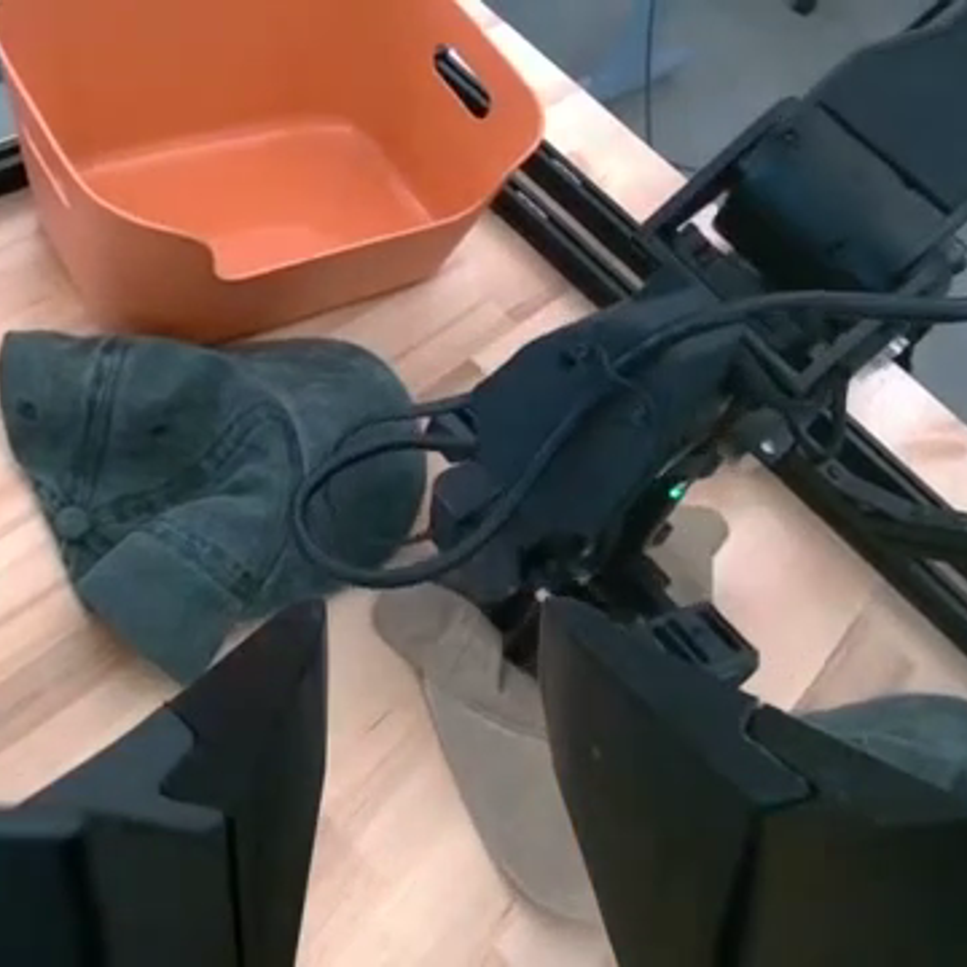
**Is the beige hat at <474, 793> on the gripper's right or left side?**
For the beige hat at <474, 793>, it's right.

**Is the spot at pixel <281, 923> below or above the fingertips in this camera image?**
In the camera image, the spot at pixel <281, 923> is below the fingertips.

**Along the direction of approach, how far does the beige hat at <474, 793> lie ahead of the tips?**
24.3 cm ahead.

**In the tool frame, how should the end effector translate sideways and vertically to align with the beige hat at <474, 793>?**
It's 4.4 cm to the right and 22.0 cm down in the gripper's frame.

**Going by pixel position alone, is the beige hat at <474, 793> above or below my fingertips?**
The beige hat at <474, 793> appears below the fingertips in the picture.

